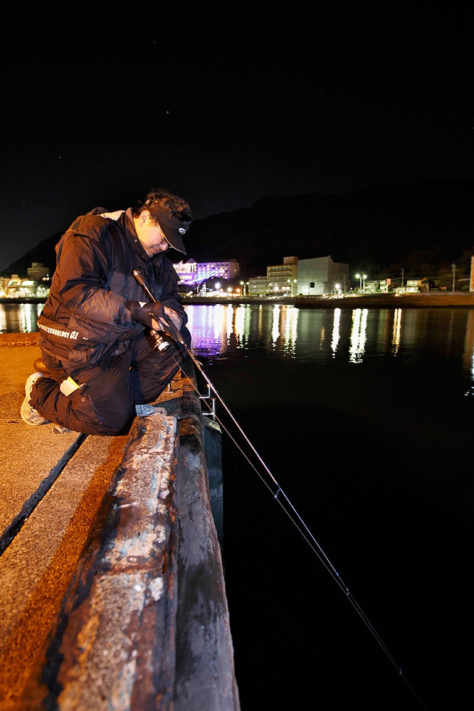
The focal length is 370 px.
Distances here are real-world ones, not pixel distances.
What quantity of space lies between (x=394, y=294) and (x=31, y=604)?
69.2 m

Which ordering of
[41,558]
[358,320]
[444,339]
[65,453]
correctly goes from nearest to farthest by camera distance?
[41,558] < [65,453] < [444,339] < [358,320]

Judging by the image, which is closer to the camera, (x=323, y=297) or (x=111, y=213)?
(x=111, y=213)

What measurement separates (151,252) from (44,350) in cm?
117

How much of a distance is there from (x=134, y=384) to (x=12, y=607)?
2.25 m

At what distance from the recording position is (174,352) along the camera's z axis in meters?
3.65

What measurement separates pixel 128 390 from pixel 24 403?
3.03 ft

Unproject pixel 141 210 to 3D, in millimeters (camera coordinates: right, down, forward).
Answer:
(-777, -1179, 2984)

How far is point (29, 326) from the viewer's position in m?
30.9

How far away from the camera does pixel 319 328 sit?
25.6 metres

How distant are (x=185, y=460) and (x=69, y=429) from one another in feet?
3.79

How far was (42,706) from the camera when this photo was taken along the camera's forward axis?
2.32 feet

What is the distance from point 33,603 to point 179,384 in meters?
2.89

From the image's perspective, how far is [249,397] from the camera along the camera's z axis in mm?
8562

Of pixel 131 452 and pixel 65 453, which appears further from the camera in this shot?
pixel 65 453

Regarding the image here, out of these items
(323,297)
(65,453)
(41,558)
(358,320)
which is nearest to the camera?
(41,558)

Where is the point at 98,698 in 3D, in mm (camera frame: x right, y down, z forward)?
(-274, 680, 726)

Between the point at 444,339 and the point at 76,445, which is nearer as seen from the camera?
the point at 76,445

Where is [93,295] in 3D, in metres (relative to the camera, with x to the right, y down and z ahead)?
(-0.97, -0.40, 2.48)

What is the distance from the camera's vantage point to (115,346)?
9.58 feet

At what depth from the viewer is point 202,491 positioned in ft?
6.43

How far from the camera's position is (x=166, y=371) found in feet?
11.5

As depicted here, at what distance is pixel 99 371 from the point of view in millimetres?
2730
